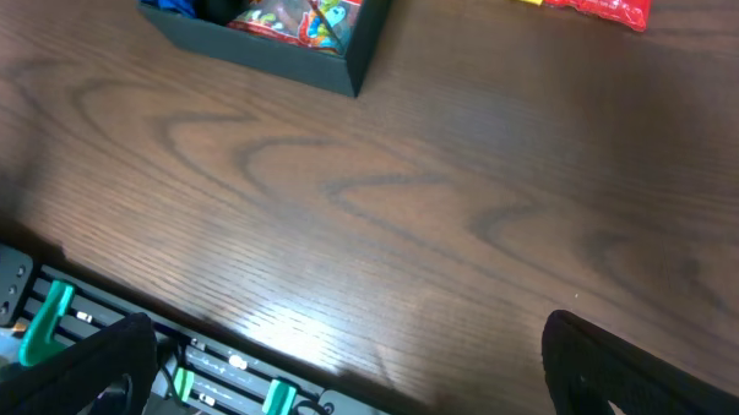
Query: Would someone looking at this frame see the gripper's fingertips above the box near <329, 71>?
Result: no
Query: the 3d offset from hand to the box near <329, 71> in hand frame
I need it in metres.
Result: 0.014 m to the left / 0.027 m up / 0.289 m forward
